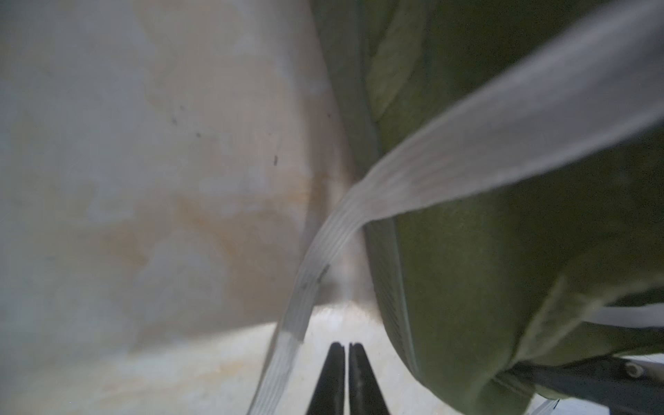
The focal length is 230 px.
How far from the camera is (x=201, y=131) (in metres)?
0.06

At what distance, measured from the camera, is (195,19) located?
54 millimetres

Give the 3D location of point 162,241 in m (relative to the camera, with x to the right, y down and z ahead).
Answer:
(-0.050, 0.006, 0.066)

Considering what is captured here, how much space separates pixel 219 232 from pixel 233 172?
1.8 centimetres

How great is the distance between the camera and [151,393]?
0.08 metres

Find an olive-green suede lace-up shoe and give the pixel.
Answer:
(467, 287)

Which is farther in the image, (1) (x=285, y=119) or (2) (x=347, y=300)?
(2) (x=347, y=300)

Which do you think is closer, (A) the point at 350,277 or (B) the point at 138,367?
(B) the point at 138,367

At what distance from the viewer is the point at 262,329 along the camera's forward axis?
92 mm

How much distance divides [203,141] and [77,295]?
1.94 inches

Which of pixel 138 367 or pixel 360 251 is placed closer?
pixel 138 367

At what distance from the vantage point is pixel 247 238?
7.7 cm

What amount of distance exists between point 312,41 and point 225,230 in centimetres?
5.9

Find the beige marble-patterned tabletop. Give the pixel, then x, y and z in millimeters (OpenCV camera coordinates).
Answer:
(144,180), at (-49, -9, 59)

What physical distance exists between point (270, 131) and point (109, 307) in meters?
0.07

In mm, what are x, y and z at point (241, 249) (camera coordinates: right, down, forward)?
(-32, 10, 78)

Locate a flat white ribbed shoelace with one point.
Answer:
[467,143]

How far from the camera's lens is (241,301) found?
0.08 meters

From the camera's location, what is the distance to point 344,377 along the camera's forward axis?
0.07 metres

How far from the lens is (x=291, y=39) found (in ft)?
0.21
